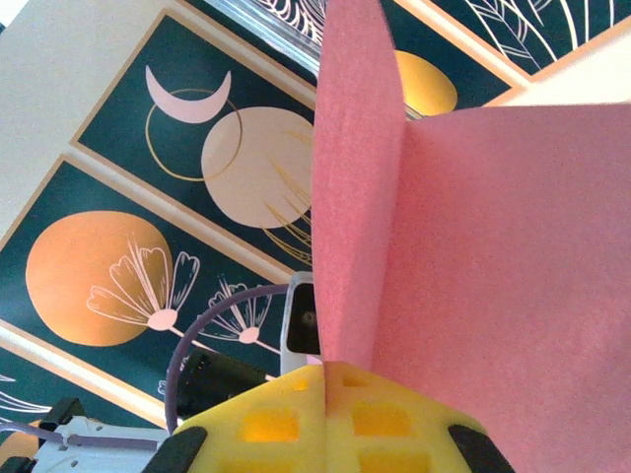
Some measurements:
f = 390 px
Do you think the spot at pixel (209, 84) or the spot at pixel (46, 447) is closer to the camera? Use a full sentence. Looking at the spot at pixel (209, 84) and the spot at pixel (46, 447), the camera sits closer to the spot at pixel (46, 447).
Tell me if the spot at pixel (232, 248) is farther away than the spot at pixel (208, 390). Reply YES or NO. YES
Tell me the distance from the camera to the spot at pixel (148, 365). I need it in centimeters. Use a full sentence. In this image, the depth of the spot at pixel (148, 365) is roughly 72.3 cm.
Please report the distance between the lens and the spot at pixel (253, 238). I need it in centimeters. Use a full sentence. The spot at pixel (253, 238) lies at roughly 78.5 cm from the camera.
How far does the camera sit from the spot at pixel (85, 39)? I need it in centimeters. Use a full sentence. Seen from the camera, the spot at pixel (85, 39) lies at a depth of 69.5 cm.
